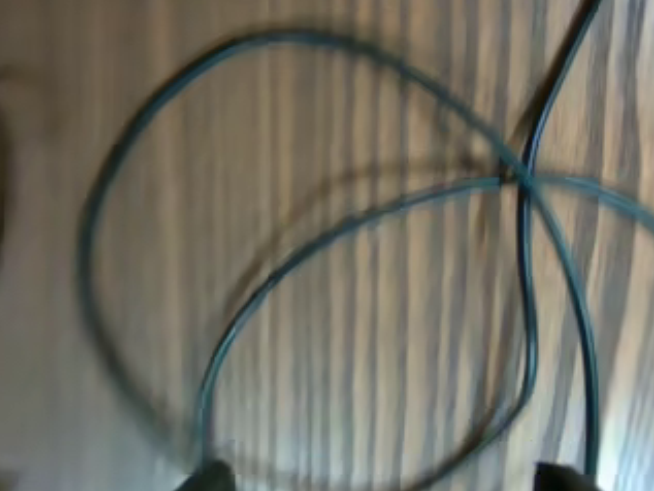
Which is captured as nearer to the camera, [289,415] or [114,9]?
[114,9]

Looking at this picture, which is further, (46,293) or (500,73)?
(46,293)

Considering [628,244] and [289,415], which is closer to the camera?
[628,244]

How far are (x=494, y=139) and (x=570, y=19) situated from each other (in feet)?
0.126

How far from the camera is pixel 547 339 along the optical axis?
20.3cm

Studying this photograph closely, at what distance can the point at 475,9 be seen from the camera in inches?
7.07

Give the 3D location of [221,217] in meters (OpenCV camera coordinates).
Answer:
(-0.030, -0.008, 0.200)

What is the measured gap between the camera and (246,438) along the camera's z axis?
8.59 inches

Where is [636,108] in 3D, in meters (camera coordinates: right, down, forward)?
(0.088, -0.039, 0.183)

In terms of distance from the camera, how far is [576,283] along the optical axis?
19.7cm

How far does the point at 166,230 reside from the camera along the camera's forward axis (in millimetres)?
202

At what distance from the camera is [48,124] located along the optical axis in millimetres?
196

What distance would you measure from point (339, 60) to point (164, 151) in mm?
56

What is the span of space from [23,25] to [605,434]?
0.212 meters

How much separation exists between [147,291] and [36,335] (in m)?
0.038

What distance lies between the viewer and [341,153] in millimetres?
192

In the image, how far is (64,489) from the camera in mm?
227
